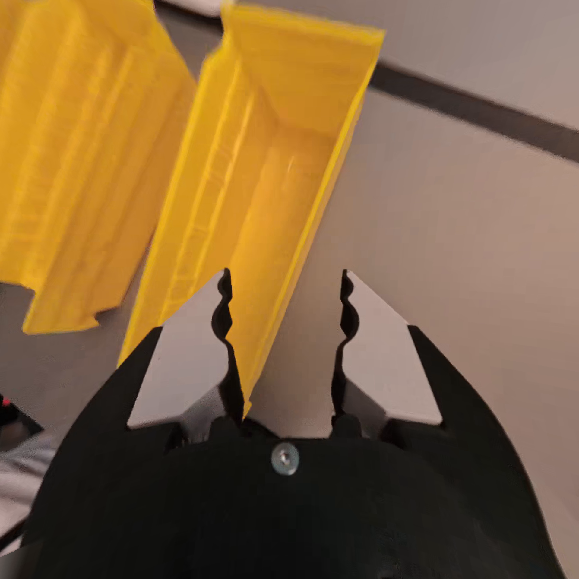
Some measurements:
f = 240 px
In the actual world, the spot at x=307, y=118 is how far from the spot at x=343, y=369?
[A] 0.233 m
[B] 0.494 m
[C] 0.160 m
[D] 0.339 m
A
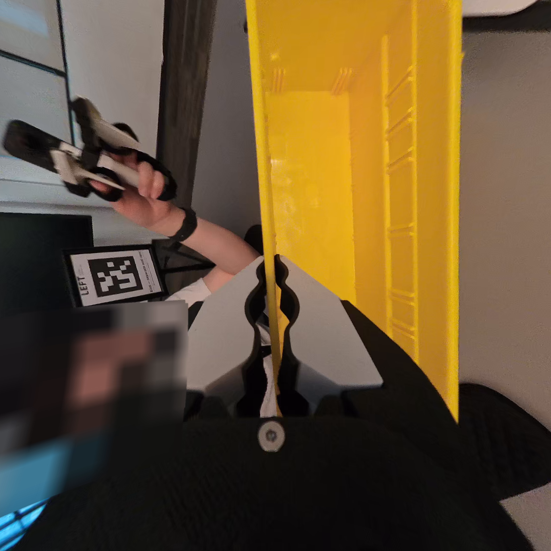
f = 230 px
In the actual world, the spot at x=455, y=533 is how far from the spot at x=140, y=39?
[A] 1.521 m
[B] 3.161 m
B
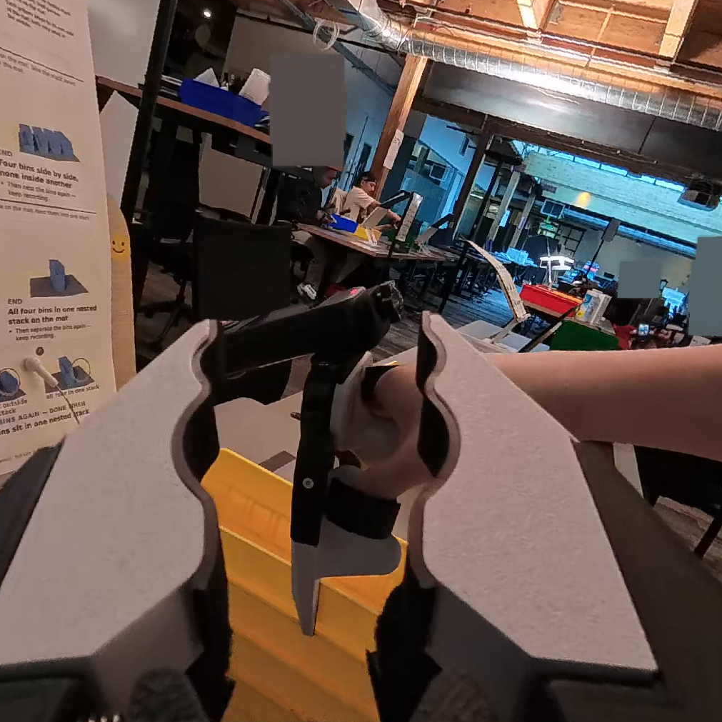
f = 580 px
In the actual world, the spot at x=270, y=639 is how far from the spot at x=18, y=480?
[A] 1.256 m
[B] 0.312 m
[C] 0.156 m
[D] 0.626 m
B
